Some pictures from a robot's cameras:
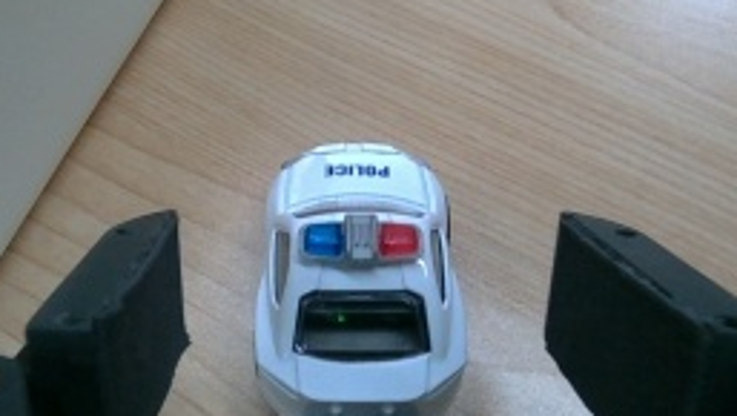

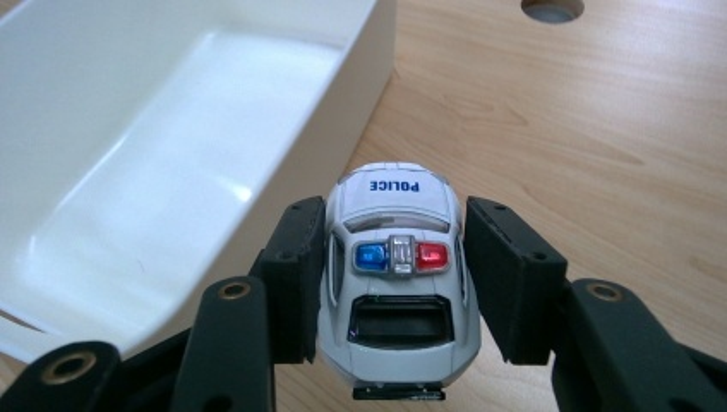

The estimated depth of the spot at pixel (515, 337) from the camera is 8 centimetres.
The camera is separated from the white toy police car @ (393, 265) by 9 centimetres.
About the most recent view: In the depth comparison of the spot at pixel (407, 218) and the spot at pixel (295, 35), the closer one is the spot at pixel (407, 218).
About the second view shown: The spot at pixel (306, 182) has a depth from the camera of 18 centimetres.
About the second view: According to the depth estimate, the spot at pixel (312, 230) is 8 centimetres from the camera.
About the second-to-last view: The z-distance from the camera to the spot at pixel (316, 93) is 17 centimetres.
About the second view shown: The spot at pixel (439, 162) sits 24 centimetres from the camera.
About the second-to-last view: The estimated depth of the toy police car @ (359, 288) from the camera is 12 centimetres.
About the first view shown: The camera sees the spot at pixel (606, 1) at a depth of 19 centimetres.
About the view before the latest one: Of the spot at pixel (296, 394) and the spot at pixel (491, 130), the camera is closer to the spot at pixel (296, 394).
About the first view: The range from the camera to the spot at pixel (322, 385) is 11 centimetres.
